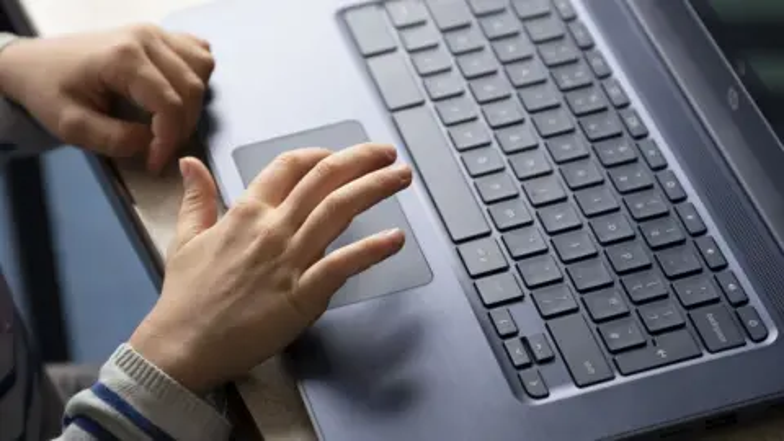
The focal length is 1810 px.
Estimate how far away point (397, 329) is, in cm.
80.8
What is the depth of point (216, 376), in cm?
80.5
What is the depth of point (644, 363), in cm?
79.6
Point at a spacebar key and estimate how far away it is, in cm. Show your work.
Position in the image: (441, 173)
Opposite edges: (407, 110), (472, 237)
Size in the image = sqrt((472 - 407)**2 + (237 - 110)**2) = 143 px
Physical size ~ 6.9 cm
Distance = focal length * physical size / size in the image = 1810 * 6.9 / 143 = 87.3 cm
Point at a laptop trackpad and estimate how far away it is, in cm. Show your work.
Position in the image: (361, 226)
Opposite edges: (285, 136), (410, 286)
Size in the image = sqrt((410 - 285)**2 + (286 - 136)**2) = 195 px
Physical size ~ 9.2 cm
Distance = focal length * physical size / size in the image = 1810 * 9.2 / 195 = 85.4 cm
